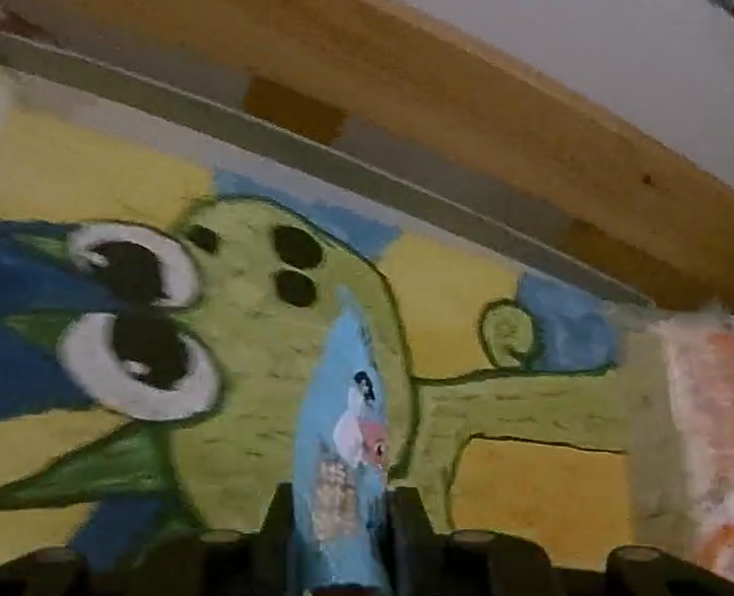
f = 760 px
Could you estimate how far the point at (646, 20) is from the camera? Roughly is fine. Answer in a sentence.
Answer:
That's 39 centimeters.
Which object, the thin blue packet seen at (341, 429) or the point at (432, 11), has more distance to the camera? Tell me briefly.
Answer:
the point at (432, 11)
Ranking the point at (324, 459) and the point at (732, 256) by distance from the camera, which comes out farther? Tell me briefly.
Answer:
Looks like the point at (732, 256).
Kindly provide the distance between the point at (324, 459) and the point at (373, 217). Roughly is fine. Tell me briefly.
Answer:
22 centimeters
Please report how much more distance separates the camera from the point at (373, 217) than from the point at (203, 409). Roughly is fine. Tell me briefly.
Answer:
Roughly 10 centimeters farther from the camera.
What's the range from the camera to the point at (554, 58)? Roughly is fine. Tell me briefly.
Answer:
Roughly 40 centimeters.
How far are the thin blue packet seen at (341, 429) and the point at (554, 58) from each other? Roughly is fine. Tell me briefly.
Answer:
About 32 centimeters, straight-line.
